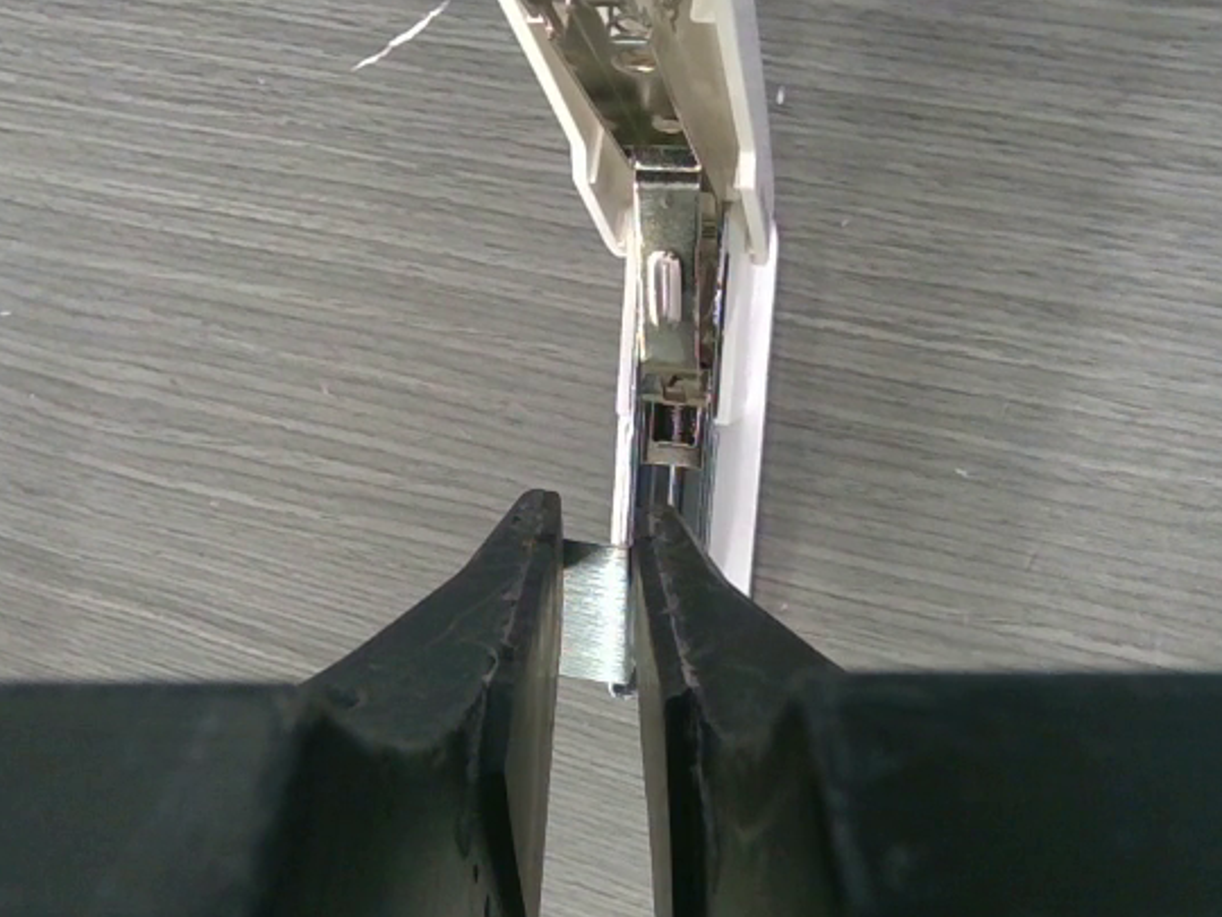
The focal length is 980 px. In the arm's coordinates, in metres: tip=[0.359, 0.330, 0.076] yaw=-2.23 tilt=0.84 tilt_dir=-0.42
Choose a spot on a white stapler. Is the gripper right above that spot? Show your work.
White stapler: at (686, 193)
Going straight down, the gripper lands at: (675, 473)
Error right in the image: about 0.012 m
Error up in the image: about 0.051 m
Image right, in the arm's axes = (cos(yaw), sin(yaw)) = (cos(-2.23), sin(-2.23)) = (-0.612, -0.790)
Image up, in the arm's axes = (-sin(yaw), cos(yaw)) = (0.790, -0.612)
Move = error right * image right + error up * image up = 0.012 * (-0.612, -0.790) + 0.051 * (0.790, -0.612) = (0.033, -0.041) m
Goal = tip + move = (0.359, 0.330) + (0.033, -0.041) = (0.392, 0.289) m
Length of the move = sqrt(0.033^2 + (-0.041)^2) = 0.053 m
Lined up (within 0.02 m)? 0.053 >= 0.02, so no
